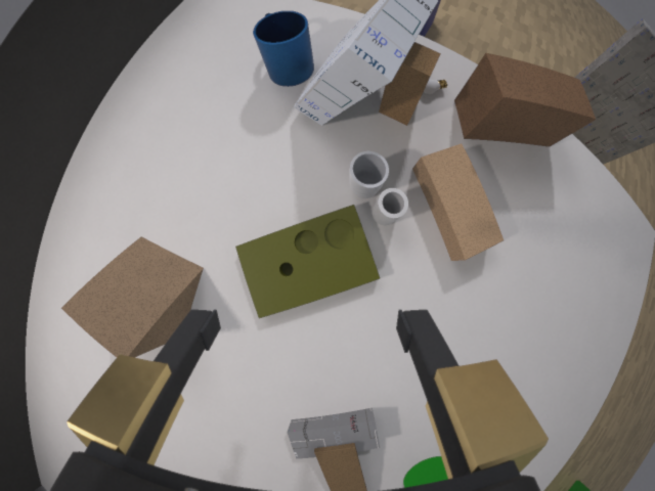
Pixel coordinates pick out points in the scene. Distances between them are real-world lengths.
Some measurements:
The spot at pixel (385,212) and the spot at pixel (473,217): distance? 0.108 m.
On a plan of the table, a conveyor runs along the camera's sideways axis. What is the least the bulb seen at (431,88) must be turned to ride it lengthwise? 19 degrees.
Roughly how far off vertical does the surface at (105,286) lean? 39 degrees.
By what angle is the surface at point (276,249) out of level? 0 degrees.
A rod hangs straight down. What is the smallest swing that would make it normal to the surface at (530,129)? 90 degrees.
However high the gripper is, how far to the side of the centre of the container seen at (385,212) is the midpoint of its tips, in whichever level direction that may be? 0.111 m.
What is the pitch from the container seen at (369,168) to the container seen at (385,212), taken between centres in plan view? 0.043 m.
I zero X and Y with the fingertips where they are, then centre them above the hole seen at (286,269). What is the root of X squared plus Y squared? 0.050 m.
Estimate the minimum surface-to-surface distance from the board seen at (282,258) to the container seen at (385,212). 0.018 m.
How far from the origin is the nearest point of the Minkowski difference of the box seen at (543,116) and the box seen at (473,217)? 0.038 m.
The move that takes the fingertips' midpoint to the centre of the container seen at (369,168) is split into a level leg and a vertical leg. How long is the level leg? 0.130 m.
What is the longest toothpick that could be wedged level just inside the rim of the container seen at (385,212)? 0.023 m.
